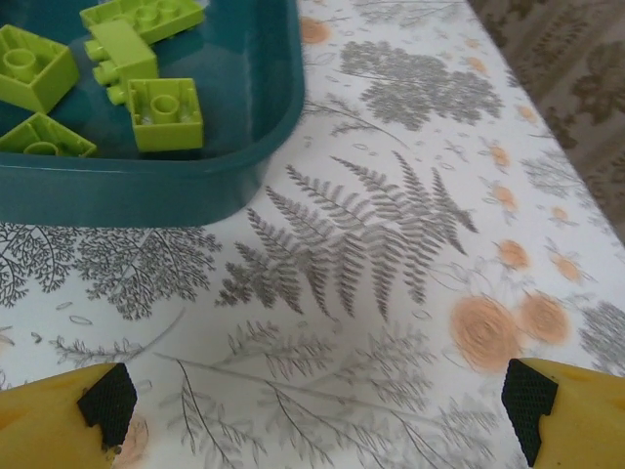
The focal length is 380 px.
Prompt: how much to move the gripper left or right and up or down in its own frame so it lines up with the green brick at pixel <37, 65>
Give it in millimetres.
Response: The gripper should go 138 millimetres left and 68 millimetres up.

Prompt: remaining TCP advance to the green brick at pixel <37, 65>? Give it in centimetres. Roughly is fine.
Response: Looks like 14 centimetres.

